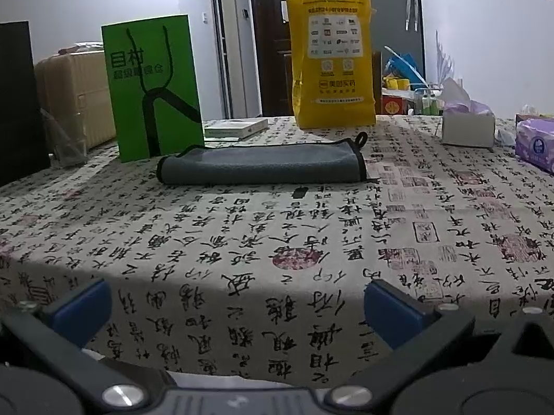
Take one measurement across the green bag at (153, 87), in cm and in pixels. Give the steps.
True span ≈ 16.3 cm
Edges: (110, 94), (195, 81)
Span in the image = √((195 - 110)² + (94 - 81)²) = 86 px
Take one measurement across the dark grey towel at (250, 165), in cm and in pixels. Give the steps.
True span ≈ 28.3 cm
Edges: (157, 173), (362, 157)
Span in the image = √((362 - 157)² + (173 - 157)²) = 206 px
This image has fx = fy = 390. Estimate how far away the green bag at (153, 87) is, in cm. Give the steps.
Depth = focal length · true span / span in the image = 390 · 16.3 / 86 = 73.9 cm
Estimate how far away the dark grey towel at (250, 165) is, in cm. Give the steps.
Depth = focal length · true span / span in the image = 390 · 28.3 / 206 = 53.6 cm
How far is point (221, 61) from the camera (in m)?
3.908
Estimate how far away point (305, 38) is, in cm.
77.4
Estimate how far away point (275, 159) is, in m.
0.581
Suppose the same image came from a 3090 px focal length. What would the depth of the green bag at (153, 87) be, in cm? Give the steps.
Depth = focal length · true span / span in the image = 3090 · 16.3 / 86 = 585.7 cm
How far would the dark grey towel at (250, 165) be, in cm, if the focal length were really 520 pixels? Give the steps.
Depth = focal length · true span / span in the image = 520 · 28.3 / 206 = 71.4 cm
